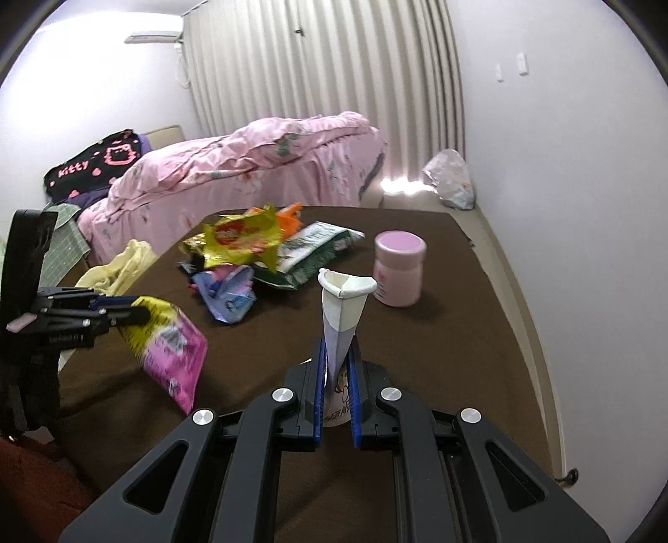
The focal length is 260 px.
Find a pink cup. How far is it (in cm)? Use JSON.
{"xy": [400, 251], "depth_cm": 23.9}
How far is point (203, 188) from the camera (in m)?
0.689
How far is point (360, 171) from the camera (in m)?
1.021
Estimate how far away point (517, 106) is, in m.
0.689
